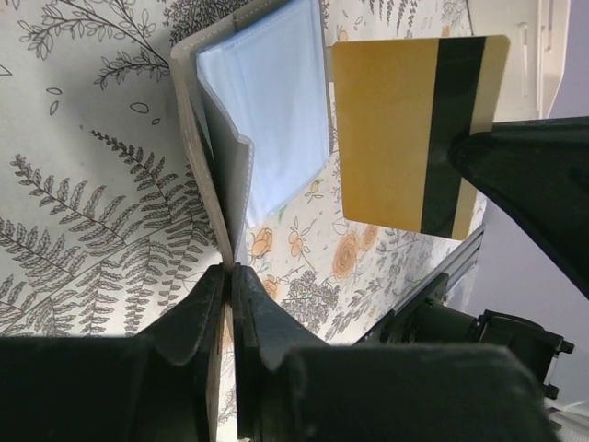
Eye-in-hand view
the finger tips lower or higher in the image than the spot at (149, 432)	higher
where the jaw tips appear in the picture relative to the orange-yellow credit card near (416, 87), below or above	below
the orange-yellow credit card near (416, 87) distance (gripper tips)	4 in
